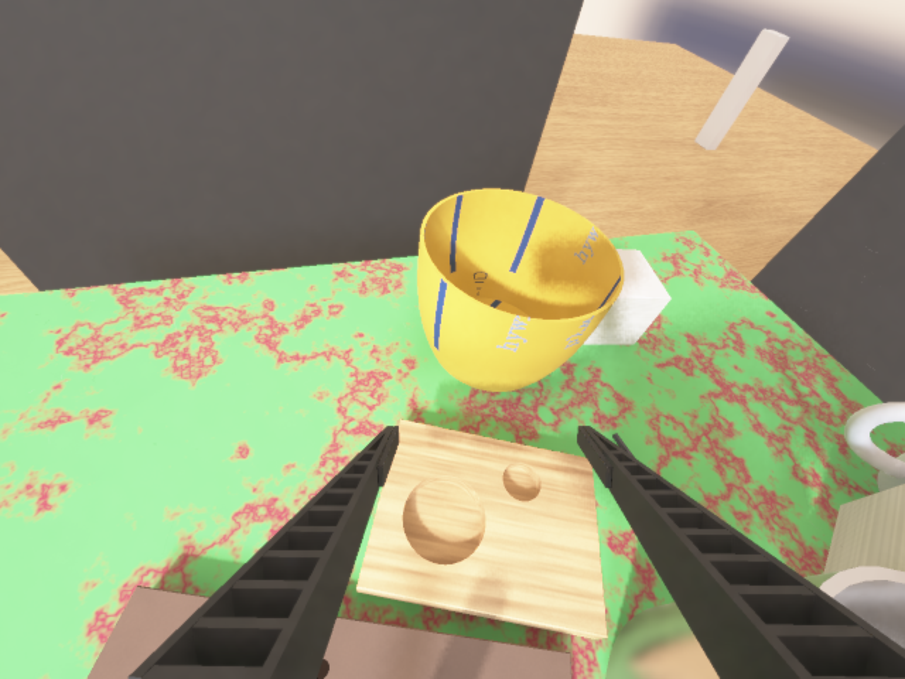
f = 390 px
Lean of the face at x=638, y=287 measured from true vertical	90°
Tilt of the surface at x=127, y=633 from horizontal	0°
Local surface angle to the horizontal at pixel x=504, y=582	0°
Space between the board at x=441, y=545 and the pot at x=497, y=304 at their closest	2.9 cm
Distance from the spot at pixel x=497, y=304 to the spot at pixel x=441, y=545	15.7 cm
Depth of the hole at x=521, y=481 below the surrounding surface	0.8 cm
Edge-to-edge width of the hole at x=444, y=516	3.7 cm
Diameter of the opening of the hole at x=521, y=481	1.9 cm
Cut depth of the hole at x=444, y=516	1.0 cm
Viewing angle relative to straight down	40°
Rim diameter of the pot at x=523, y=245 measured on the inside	10.0 cm
